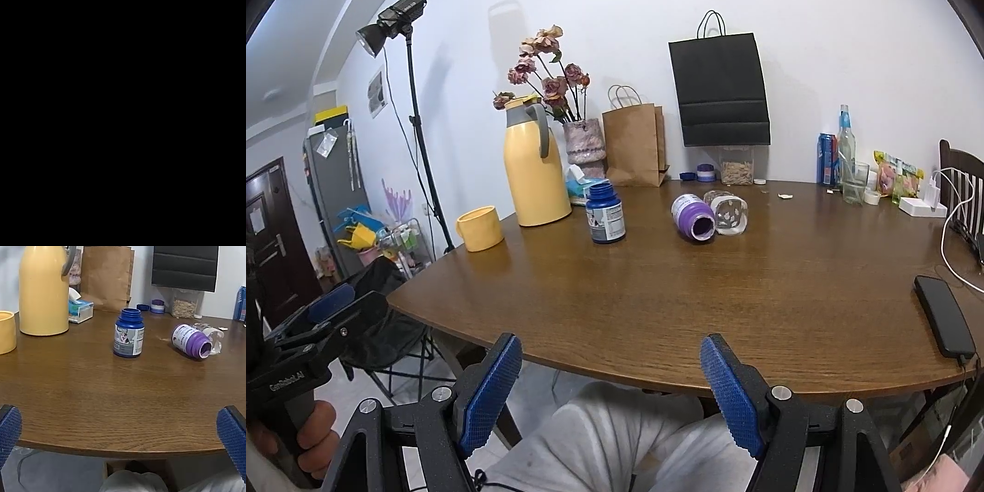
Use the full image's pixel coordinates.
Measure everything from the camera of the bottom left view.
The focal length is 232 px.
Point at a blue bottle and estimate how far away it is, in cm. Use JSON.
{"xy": [128, 334], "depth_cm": 47.4}
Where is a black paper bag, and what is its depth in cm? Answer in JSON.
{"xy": [186, 249], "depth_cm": 78.5}
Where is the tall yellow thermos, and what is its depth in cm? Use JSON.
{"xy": [44, 281], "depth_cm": 52.2}
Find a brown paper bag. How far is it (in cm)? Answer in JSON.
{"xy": [108, 277], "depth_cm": 89.1}
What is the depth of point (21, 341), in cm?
53.5
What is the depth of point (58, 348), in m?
0.514
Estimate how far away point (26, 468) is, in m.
0.868
